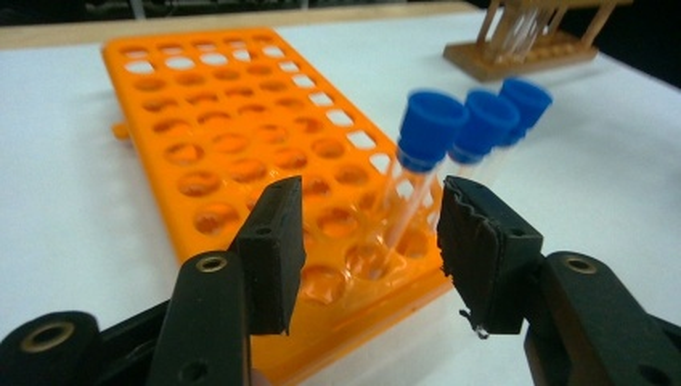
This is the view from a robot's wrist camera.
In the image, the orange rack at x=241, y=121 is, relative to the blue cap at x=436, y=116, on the left.
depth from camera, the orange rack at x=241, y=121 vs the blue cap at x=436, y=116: farther
